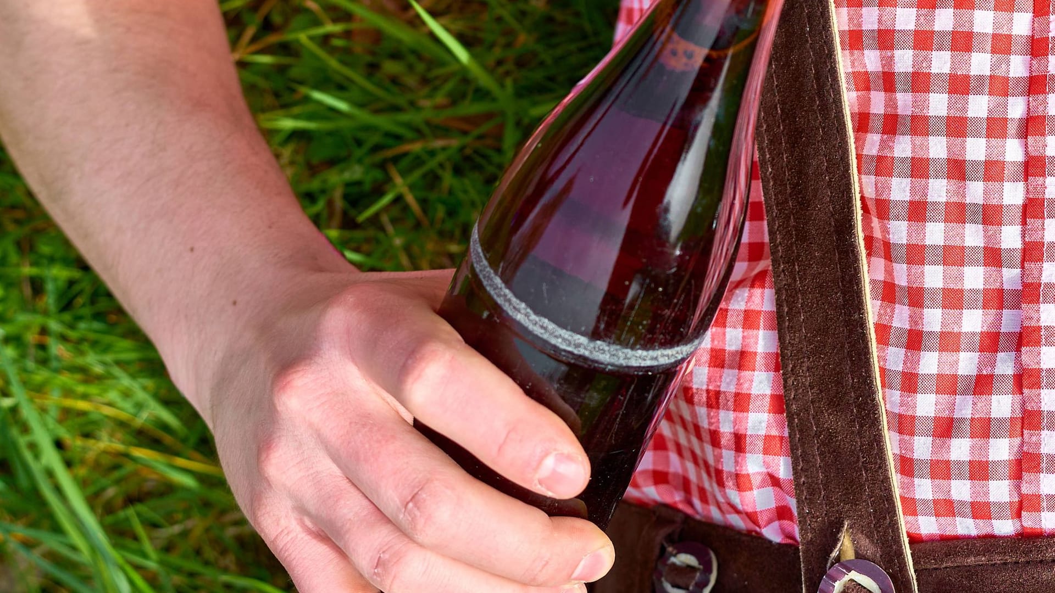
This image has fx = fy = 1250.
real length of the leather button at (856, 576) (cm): 2.5
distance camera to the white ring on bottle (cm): 37.5
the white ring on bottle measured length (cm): 6.9
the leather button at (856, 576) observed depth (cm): 45.8
